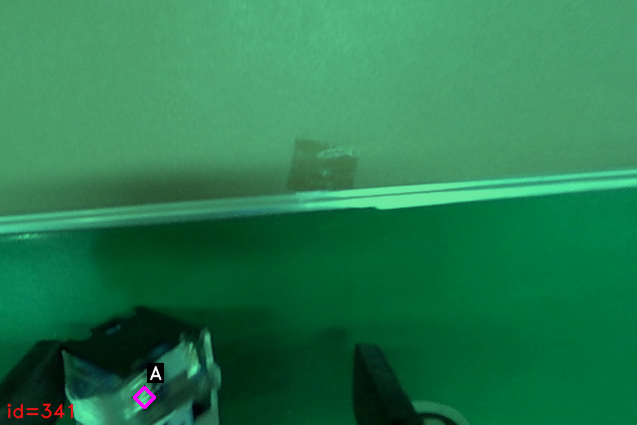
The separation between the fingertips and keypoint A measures 3.7 centimeters.
